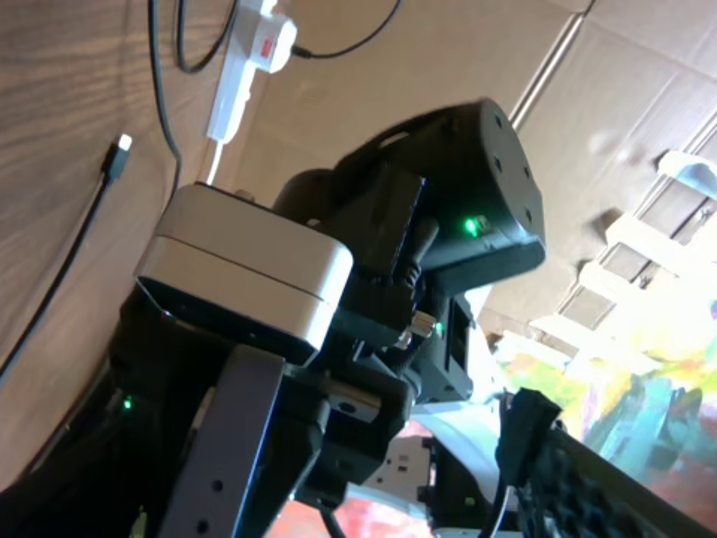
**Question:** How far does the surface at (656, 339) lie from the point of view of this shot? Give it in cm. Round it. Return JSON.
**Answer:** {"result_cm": 113}

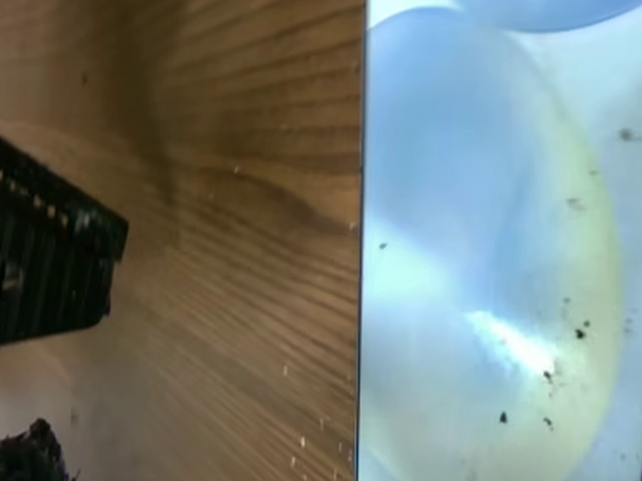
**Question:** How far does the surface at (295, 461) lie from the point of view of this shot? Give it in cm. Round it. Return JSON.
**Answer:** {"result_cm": 18}

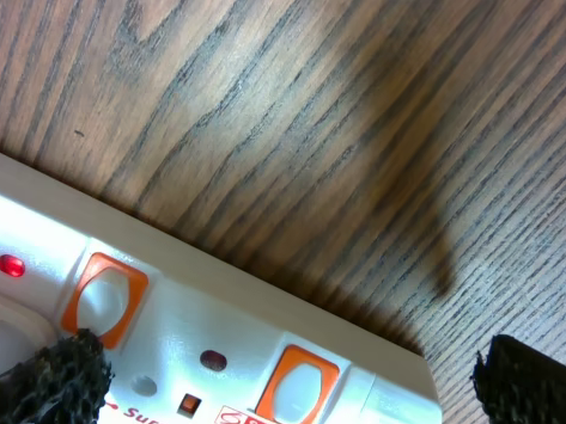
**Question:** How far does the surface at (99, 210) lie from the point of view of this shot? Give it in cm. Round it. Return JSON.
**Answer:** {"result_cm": 11}

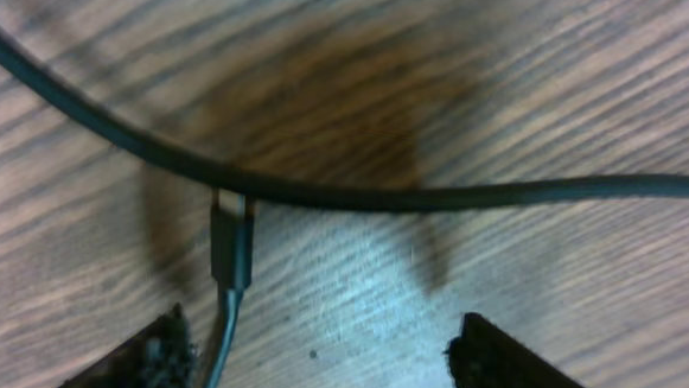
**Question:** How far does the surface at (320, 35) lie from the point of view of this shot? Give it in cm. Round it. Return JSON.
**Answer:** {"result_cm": 8}

